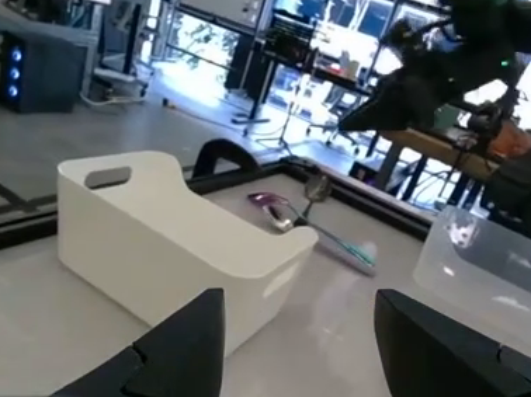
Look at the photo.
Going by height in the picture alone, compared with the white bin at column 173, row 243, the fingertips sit lower.
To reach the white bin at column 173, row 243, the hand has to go left.
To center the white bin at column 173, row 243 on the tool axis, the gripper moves 7 cm left and 6 cm down.
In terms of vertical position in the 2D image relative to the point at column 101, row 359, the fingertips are further up.
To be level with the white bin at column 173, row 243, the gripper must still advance 19 cm.
